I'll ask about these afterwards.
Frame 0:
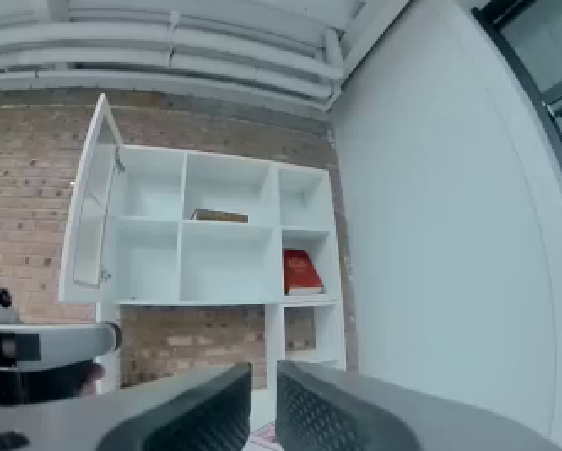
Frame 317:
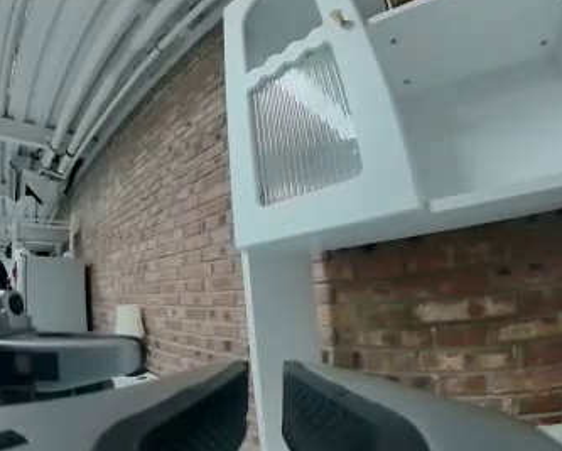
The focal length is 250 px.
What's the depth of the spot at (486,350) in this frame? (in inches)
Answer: 16.9in.
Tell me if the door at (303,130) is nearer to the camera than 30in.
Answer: Yep.
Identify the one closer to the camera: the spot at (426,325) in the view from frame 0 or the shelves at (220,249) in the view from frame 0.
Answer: The spot at (426,325) in the view from frame 0.
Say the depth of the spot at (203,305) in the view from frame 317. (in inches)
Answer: 37.1in.
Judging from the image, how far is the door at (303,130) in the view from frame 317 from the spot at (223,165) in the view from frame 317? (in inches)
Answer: 25.0in.
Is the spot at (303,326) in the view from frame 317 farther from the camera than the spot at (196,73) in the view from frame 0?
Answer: Nope.
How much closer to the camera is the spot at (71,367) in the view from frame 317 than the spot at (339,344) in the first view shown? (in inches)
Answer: 37.1in.
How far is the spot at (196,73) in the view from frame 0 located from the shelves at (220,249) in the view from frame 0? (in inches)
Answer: 42.9in.
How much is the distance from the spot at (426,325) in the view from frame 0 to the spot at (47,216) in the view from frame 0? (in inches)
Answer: 73.6in.
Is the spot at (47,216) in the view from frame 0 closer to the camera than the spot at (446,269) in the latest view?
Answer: Nope.
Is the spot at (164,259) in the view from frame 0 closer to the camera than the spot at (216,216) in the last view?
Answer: Nope.
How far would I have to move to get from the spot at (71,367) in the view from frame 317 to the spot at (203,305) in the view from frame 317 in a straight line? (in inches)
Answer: 33.8in.
